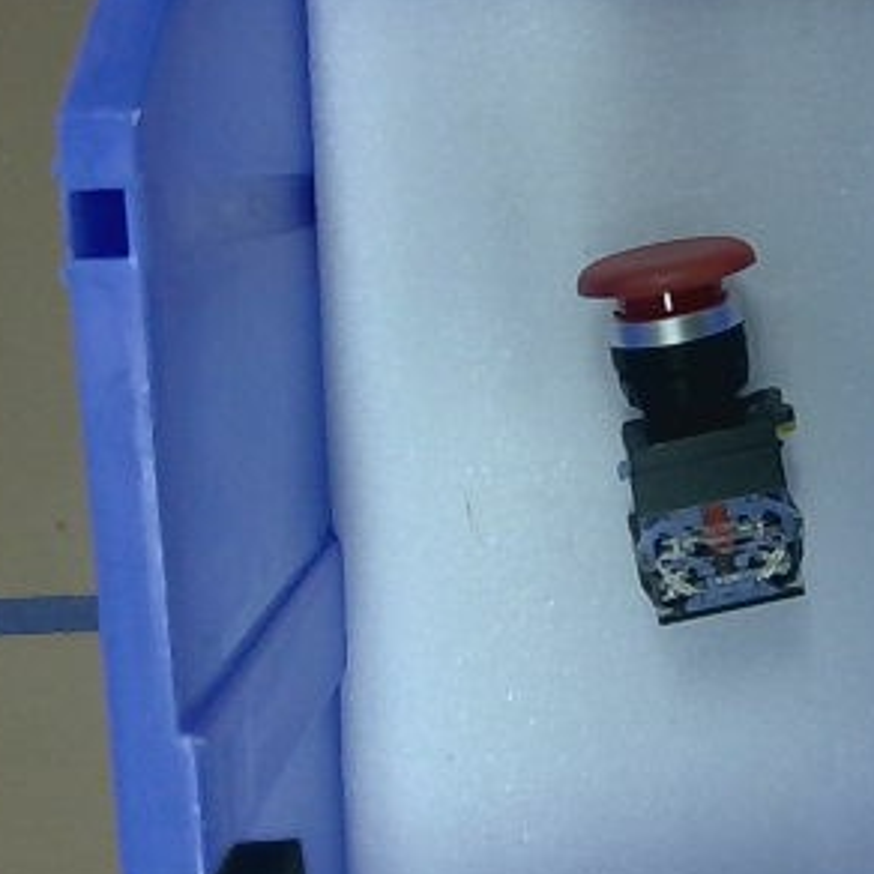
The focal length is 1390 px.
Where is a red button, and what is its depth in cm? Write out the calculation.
Position in the image: (668, 276)
Edge pixels: (592, 297), (755, 256)
Apparent size = √((755 - 592)² + (297 - 256)²) = 168 px
Physical size ≈ 3.5 cm
Depth = focal length × physical size / apparent size = 1390 × 3.5 / 168 = 29.0 cm
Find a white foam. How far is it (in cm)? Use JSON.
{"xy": [776, 800], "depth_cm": 33.6}
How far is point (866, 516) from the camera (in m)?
0.33
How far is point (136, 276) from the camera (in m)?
0.21
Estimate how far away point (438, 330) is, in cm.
31.7
